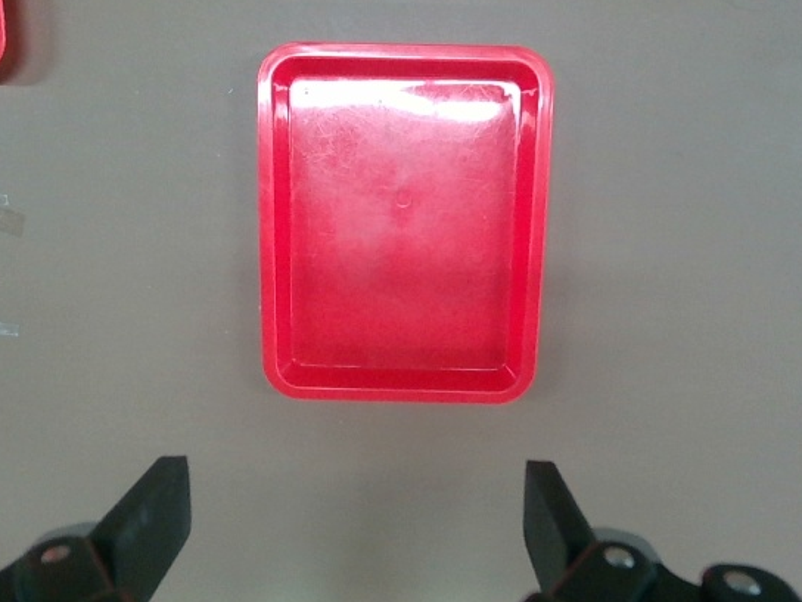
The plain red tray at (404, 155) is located 413 mm from the end effector's fingertips.
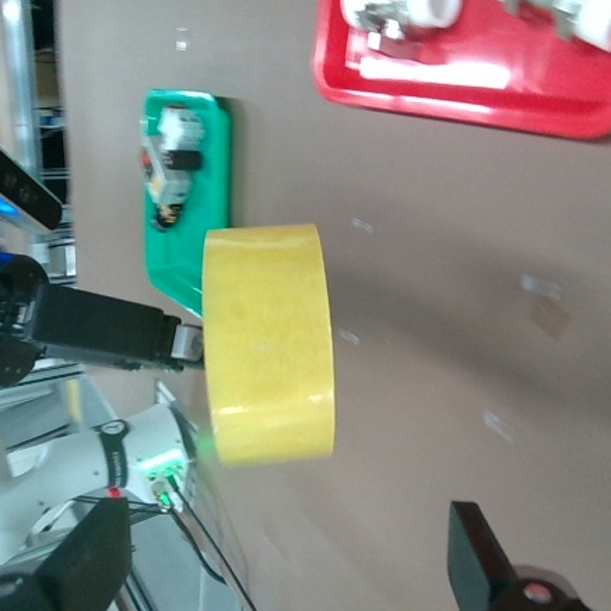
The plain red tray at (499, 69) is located 388 mm from the end effector's fingertips.
